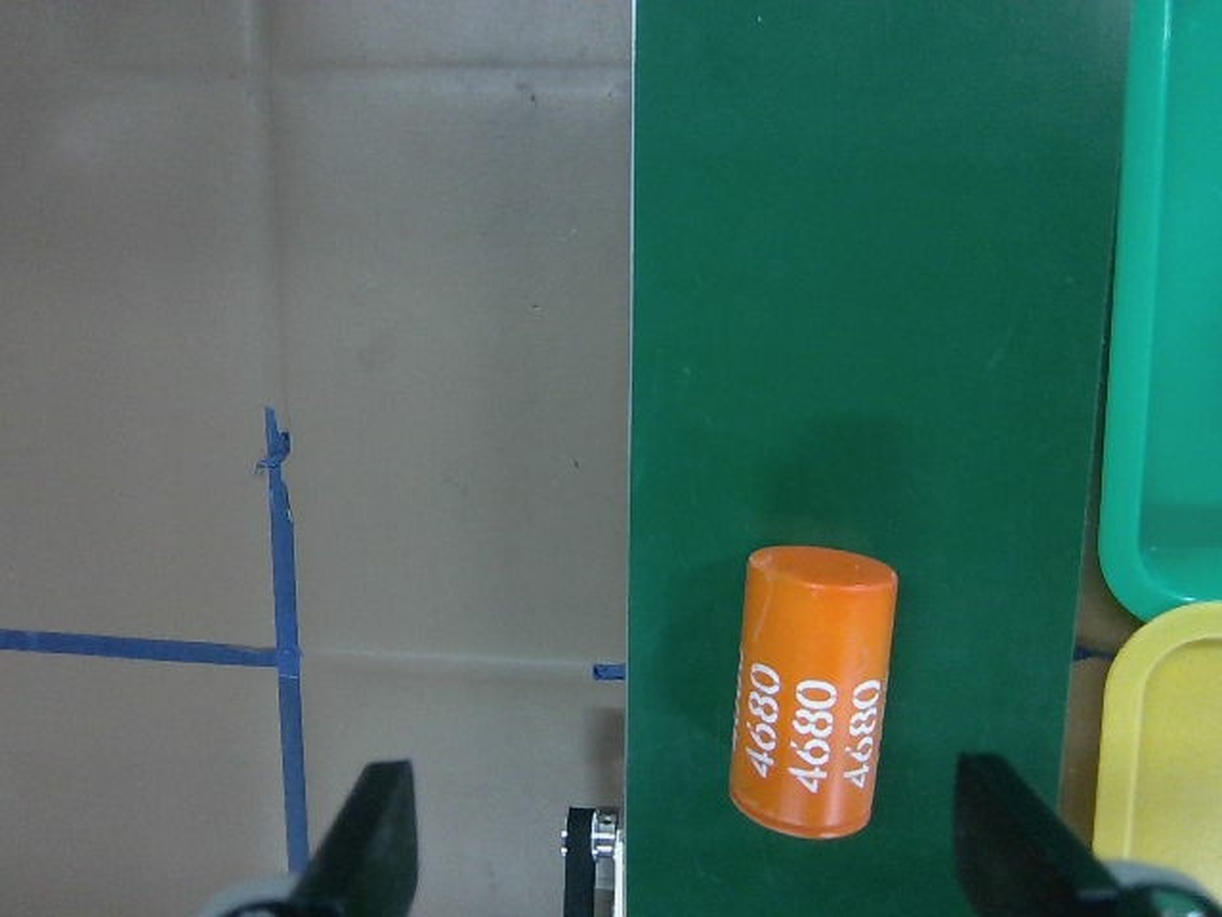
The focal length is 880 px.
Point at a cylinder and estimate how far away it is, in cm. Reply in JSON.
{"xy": [821, 602], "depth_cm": 25.8}
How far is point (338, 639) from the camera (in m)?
0.391
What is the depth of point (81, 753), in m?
0.412
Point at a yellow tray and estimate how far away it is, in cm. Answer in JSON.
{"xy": [1159, 749], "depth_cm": 36.4}
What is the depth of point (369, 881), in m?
0.119
